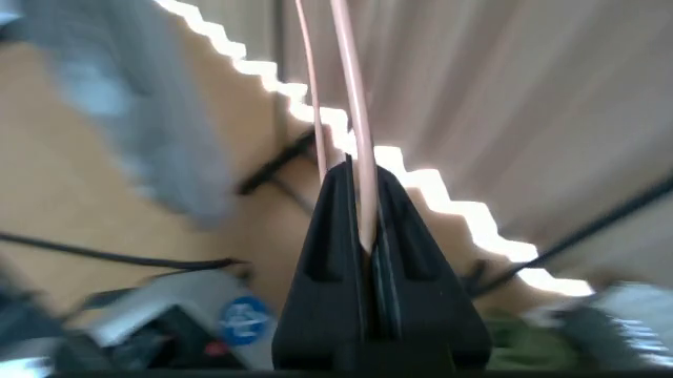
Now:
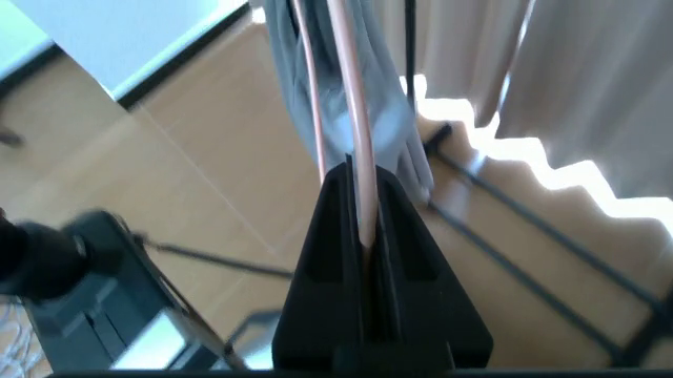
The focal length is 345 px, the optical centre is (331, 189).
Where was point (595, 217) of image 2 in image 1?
[430, 213]
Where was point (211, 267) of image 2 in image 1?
[51, 254]
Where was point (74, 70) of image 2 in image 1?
out of view
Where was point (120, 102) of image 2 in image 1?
out of view
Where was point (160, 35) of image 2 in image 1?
out of view
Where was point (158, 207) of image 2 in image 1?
out of view
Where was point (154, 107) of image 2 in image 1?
out of view
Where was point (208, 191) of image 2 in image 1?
[57, 170]
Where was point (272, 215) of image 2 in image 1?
[134, 200]
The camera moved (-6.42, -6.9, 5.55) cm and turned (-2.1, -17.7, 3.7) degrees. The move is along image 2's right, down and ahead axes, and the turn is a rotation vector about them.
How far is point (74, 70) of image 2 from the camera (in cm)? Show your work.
Match in image 1: out of view, so can't triangulate
Depth by eye ≈ 182.8 cm
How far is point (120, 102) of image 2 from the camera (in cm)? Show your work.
Match in image 1: out of view, so can't triangulate
Depth by eye ≈ 159.6 cm
